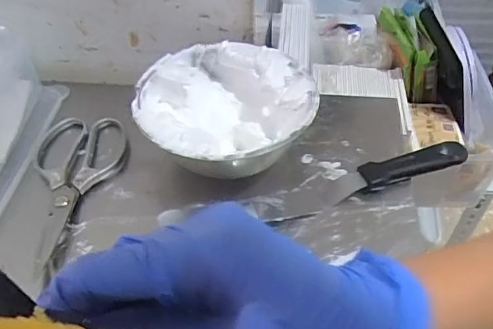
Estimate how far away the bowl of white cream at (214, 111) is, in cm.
44.6
